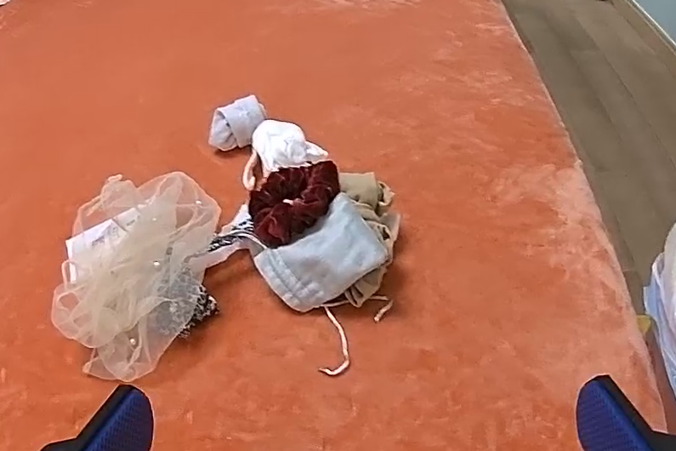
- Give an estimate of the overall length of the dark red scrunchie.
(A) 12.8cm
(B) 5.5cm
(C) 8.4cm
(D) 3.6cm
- (C)
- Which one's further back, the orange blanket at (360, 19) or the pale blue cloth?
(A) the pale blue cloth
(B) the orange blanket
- (B)
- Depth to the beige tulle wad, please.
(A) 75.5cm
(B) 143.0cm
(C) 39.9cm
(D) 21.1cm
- (C)
